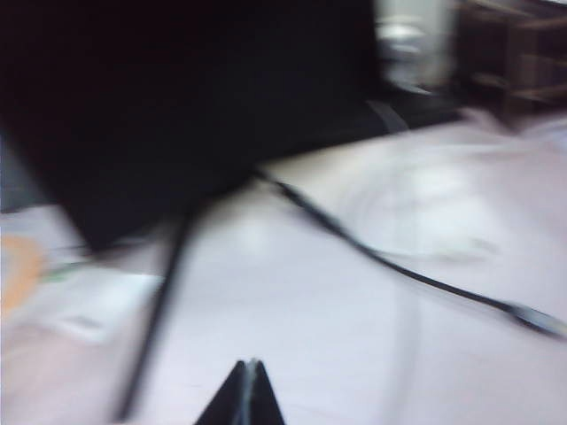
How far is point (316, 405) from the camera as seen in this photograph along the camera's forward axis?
0.230 metres

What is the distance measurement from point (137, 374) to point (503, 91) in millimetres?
436

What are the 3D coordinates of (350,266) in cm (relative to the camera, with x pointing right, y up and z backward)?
(4.7, -4.2, -31.8)

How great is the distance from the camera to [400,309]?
0.274 metres

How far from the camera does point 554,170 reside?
1.203 ft

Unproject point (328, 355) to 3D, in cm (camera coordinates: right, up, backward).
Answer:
(2.4, -9.0, -25.6)

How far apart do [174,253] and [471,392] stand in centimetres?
25.7

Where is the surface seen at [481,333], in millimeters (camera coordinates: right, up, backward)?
(116, -73, -246)

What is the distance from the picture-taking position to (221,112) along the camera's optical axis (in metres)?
0.334

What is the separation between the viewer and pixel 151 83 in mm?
291

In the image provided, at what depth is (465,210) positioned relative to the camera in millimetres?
346

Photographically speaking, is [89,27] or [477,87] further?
[477,87]

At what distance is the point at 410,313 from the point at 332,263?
0.077m

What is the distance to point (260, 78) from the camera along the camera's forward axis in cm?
34.4

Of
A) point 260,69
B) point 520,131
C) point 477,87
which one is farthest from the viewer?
point 477,87

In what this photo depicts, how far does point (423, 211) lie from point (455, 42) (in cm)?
30.1

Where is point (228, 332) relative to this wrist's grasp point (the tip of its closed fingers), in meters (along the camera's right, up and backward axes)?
(-0.036, -0.047, -0.194)

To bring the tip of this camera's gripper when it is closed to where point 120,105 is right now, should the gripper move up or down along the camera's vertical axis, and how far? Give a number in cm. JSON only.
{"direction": "up", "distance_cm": 11.4}

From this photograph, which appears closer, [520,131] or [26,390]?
[26,390]

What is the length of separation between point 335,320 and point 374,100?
26.3 cm

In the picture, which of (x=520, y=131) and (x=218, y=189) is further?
(x=520, y=131)

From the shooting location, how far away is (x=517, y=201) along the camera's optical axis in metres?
0.341

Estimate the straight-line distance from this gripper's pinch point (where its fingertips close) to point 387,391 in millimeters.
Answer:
161

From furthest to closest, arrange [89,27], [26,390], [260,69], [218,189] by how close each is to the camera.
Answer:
[218,189]
[260,69]
[26,390]
[89,27]

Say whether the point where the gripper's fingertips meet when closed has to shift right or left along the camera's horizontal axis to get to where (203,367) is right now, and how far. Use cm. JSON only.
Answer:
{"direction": "left", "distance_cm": 4.9}

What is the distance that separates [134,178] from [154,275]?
0.292ft

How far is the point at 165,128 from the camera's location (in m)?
0.310
